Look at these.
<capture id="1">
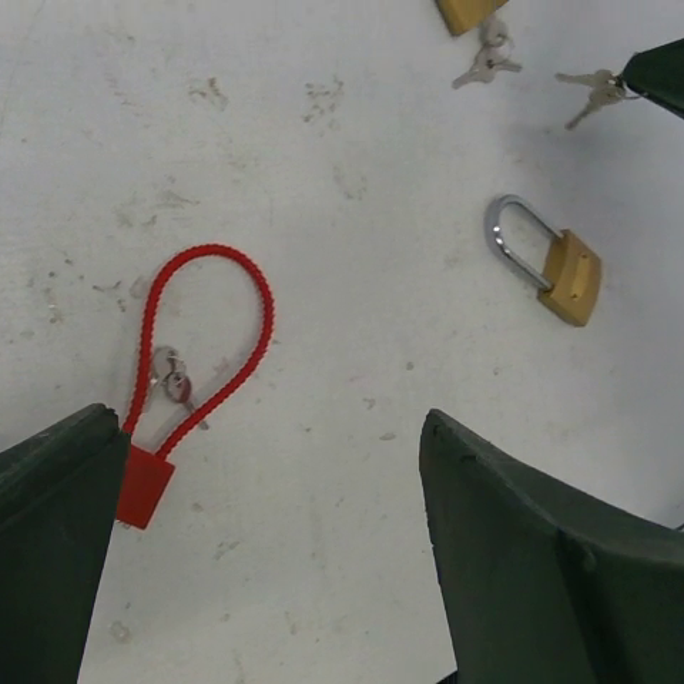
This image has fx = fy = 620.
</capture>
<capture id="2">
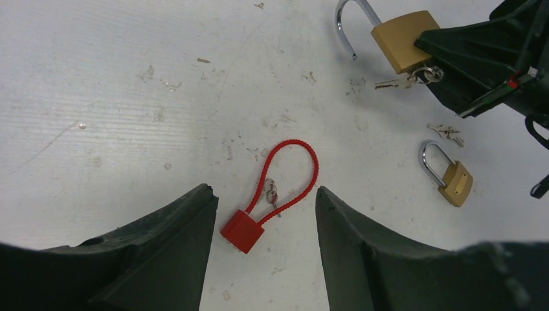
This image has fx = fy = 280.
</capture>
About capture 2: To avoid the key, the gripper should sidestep left.
